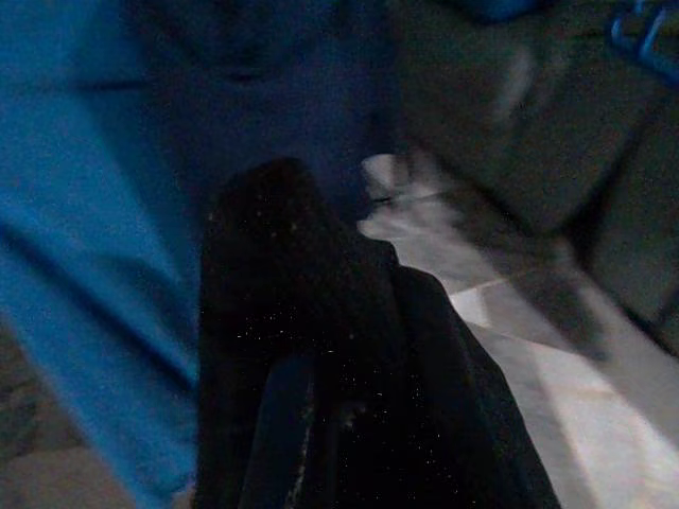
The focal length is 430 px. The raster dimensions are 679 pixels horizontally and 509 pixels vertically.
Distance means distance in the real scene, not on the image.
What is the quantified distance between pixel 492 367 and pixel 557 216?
0.931 m

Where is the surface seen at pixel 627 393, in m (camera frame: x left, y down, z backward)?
(-0.515, 0.252, -0.777)

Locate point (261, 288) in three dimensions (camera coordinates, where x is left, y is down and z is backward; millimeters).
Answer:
(14, 6, -73)

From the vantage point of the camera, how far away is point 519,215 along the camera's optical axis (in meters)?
1.001

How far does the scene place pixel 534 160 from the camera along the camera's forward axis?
884 millimetres

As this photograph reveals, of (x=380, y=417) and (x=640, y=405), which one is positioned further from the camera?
(x=640, y=405)

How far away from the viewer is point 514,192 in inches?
38.21

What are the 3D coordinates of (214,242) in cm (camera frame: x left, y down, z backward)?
(2.4, -0.2, -7.9)

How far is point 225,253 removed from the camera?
3.04 inches

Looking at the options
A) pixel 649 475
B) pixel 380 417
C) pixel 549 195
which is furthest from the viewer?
pixel 549 195

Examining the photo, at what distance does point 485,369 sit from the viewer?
71mm

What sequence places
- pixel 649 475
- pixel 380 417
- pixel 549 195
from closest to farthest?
pixel 380 417
pixel 649 475
pixel 549 195

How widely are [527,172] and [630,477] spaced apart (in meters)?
0.583

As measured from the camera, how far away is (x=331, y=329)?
6.7 cm

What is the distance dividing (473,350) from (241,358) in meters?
0.041

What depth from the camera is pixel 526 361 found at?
809mm

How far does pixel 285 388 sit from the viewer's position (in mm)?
65

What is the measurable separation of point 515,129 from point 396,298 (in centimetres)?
90.0

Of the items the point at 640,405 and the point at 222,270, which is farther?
the point at 640,405

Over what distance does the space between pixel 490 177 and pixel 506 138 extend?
130 millimetres

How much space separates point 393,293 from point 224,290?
31 mm

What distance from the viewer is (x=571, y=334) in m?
0.840
